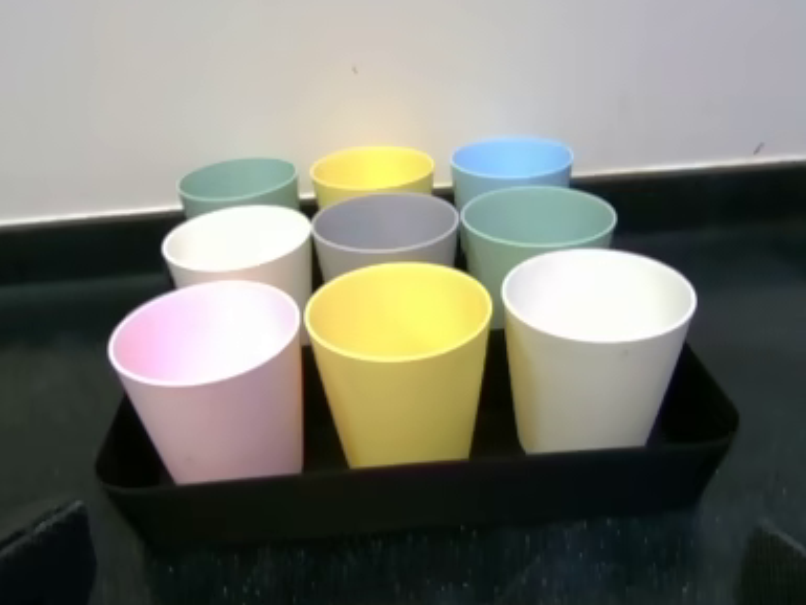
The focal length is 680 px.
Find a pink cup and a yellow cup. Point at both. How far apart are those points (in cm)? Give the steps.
Pink cup: at (206, 346), depth ≈ 30.2 cm
Yellow cup: at (400, 315), depth ≈ 30.4 cm
Difference in the image plane ≈ 8.8 cm
Depth difference = 30.4 - 30.2 = 0.2 cm
Total distance = √(difference in the image plane² + depth difference²) = √(8.8² + 0.2²) = 8.8 cm
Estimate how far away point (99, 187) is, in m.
0.48
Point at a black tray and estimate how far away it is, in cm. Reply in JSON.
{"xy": [499, 486], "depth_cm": 27.3}
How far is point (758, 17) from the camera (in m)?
0.43
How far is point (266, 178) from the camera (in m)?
0.44
